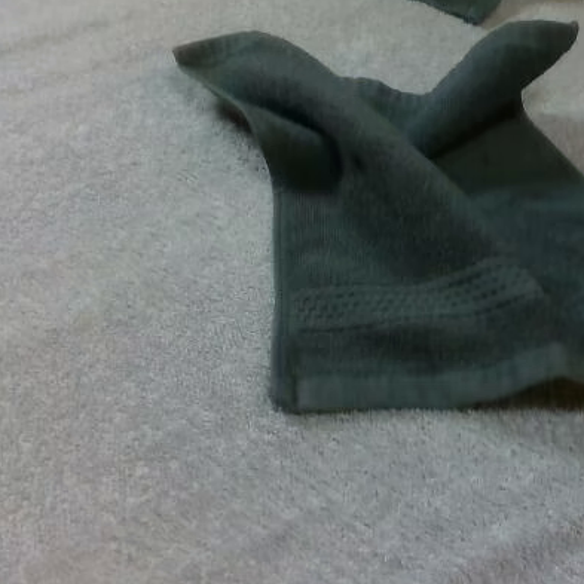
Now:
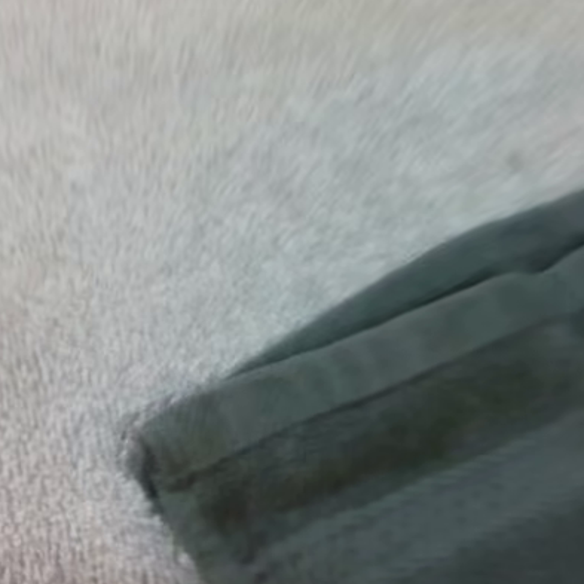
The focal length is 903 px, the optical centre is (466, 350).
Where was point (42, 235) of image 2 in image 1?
[200, 251]
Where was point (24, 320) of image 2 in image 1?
[192, 289]
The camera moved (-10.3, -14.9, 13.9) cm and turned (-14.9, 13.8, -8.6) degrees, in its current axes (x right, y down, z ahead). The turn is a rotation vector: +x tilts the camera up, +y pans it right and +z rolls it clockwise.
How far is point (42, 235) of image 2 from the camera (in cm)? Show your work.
In image 1: (200, 251)
Lens distortion: small
With the camera's turn undone = (200, 251) rotated by (14.9, -13.8, 8.6) degrees = (-51, -93)
Disparity in y = -93 - 235 = -328 px
Pixels from centre = -93 - 350 = -443 px
Depth = (focal length * move down - pixels from centre * move ahead) / disparity = (903 * (-14.9) - (-443) * 13.9) / (-328) = (-13454.7 - (-6157.7)) / (-328) = -7297 / (-328) = 22.2 cm
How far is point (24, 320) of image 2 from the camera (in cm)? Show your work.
In image 1: (192, 289)
Lens distortion: small
With the camera's turn undone = (192, 289) rotated by (14.9, -13.8, 8.6) degrees = (-63, -47)
Disparity in y = -47 - 320 = -367 px
Pixels from centre = -47 - 350 = -397 px
Depth = (focal length * move down - pixels from centre * move ahead) / disparity = (903 * (-14.9) - (-397) * 13.9) / (-367) = (-13454.7 - (-5518.3)) / (-367) = -7936.4 / (-367) = 21.6 cm
